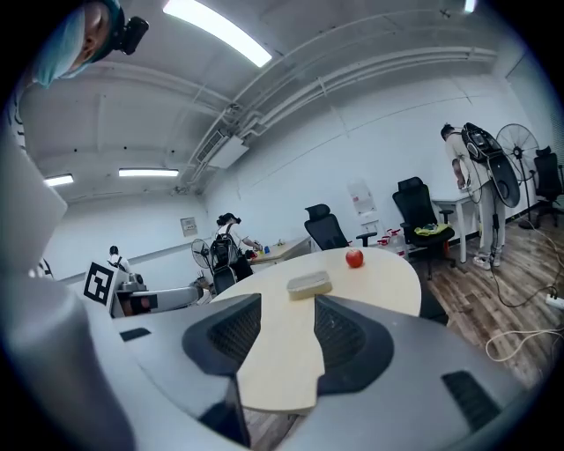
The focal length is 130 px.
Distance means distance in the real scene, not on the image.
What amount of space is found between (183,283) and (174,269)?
0.474 metres

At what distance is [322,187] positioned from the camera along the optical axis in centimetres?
219.3

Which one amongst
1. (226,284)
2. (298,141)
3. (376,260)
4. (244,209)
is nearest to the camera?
(376,260)

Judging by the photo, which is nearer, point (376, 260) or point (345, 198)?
point (376, 260)

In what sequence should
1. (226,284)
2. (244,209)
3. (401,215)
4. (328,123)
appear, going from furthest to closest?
(244,209), (328,123), (401,215), (226,284)

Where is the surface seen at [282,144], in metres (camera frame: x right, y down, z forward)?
(-0.003, -1.721, 2.480)

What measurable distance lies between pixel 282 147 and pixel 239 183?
4.787ft

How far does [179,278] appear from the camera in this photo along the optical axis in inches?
122.88

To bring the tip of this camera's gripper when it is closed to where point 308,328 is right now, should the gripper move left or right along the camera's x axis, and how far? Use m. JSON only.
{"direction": "right", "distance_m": 0.079}

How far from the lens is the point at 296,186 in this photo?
96.51 inches

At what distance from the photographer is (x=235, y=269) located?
4.814ft

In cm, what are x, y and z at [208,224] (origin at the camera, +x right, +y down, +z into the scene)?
(-259.5, -11.3, 430.8)

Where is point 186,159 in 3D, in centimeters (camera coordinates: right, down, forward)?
(-253.9, -178.6, 284.4)

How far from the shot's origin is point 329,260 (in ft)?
2.654

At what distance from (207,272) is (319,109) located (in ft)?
16.645

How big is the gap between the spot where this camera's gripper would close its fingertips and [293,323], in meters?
0.342

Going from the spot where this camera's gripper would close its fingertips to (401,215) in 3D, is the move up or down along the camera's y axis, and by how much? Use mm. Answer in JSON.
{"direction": "up", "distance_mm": 231}

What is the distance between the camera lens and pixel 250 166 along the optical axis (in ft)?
9.859

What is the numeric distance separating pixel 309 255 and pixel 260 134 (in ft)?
8.039

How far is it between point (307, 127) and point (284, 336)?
2.898 metres

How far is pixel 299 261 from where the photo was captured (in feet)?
3.351

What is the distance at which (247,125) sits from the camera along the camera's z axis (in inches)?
83.34

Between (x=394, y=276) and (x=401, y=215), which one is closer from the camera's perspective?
(x=394, y=276)

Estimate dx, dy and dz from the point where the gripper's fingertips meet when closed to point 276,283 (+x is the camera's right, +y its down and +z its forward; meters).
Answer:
(-0.029, 0.266, 0.618)

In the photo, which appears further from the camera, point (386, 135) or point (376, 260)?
point (386, 135)

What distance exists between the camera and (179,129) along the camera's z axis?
1966 millimetres

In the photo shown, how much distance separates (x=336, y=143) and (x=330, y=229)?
1.535 m
